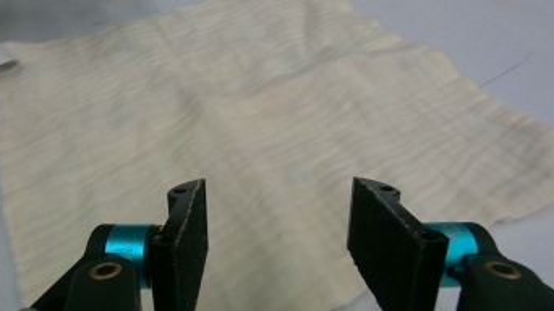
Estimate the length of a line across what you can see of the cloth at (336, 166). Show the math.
Real span ≈ 30.1 cm
Edge pixels: (10, 233), (541, 125)
Span in the image = √((541 − 10)² + (233 − 125)²) = 542 px
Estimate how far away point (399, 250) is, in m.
0.078
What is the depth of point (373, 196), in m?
0.091
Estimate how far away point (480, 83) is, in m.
0.227
